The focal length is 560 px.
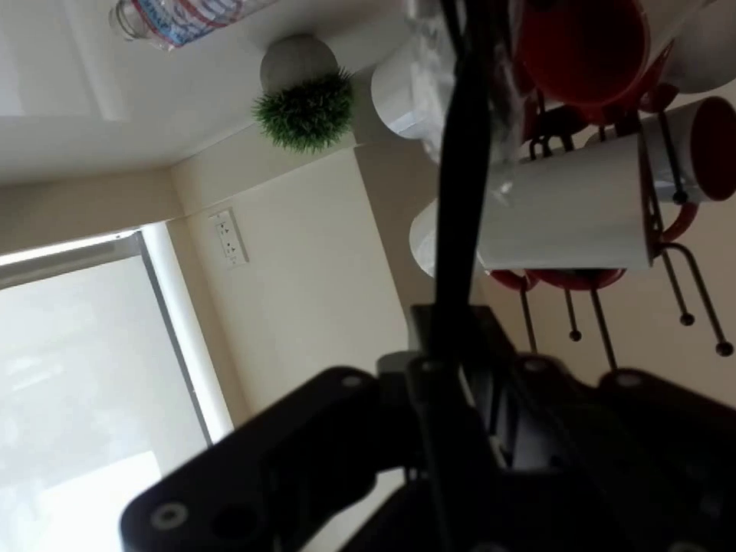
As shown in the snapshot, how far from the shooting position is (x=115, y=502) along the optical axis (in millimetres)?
1060

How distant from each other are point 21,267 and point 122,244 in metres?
0.197

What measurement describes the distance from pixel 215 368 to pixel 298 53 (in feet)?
2.466

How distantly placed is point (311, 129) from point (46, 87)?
27.1 centimetres

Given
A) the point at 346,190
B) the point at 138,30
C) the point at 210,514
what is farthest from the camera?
the point at 346,190

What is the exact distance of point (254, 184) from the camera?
1.027 metres

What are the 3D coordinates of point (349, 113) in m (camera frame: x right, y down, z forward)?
(-0.022, -0.186, 0.645)

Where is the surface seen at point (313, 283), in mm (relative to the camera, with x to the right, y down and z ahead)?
(-102, 13, 1027)

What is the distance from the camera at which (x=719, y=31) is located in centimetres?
44.8

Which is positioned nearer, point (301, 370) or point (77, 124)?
point (77, 124)

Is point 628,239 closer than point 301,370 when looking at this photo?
Yes

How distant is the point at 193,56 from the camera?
0.588 metres

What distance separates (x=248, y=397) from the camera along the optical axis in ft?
3.993

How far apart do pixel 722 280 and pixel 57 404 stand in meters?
1.193

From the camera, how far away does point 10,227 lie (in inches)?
35.03

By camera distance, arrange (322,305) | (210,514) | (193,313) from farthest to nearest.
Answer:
(193,313), (322,305), (210,514)

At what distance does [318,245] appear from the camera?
997 millimetres

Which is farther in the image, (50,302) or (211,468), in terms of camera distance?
(50,302)

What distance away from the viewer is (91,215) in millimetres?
998

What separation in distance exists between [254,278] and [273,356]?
165 millimetres

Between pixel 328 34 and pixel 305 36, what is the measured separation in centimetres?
4.1

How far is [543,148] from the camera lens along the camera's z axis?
1.409 ft

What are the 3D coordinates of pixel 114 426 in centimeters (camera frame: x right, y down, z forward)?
(-49.4, 29.4, 107.5)
